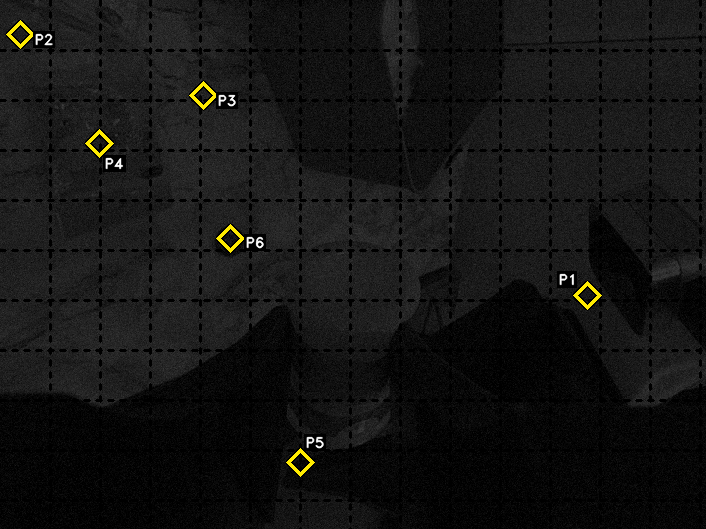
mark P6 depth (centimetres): 36.1
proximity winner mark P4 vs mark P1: mark P1
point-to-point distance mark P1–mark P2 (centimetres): 30.9
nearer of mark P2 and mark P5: mark P5
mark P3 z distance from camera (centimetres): 31.8
